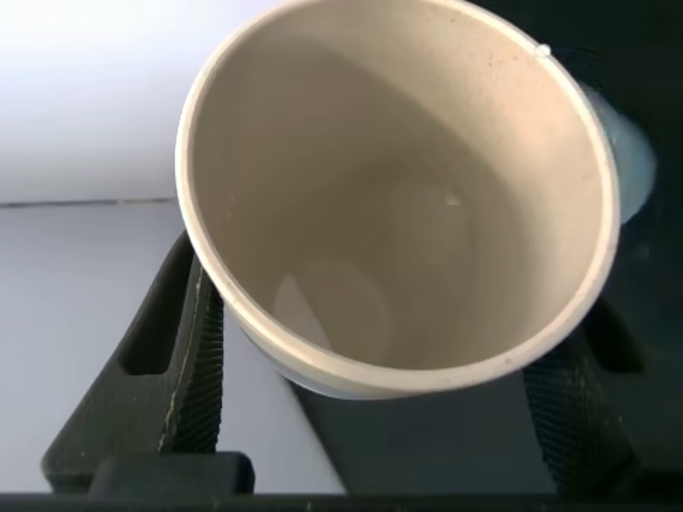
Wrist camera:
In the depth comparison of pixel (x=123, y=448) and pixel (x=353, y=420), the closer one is pixel (x=123, y=448).
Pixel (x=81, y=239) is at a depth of 17 inches.
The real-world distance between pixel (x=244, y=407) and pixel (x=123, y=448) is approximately 15 inches.
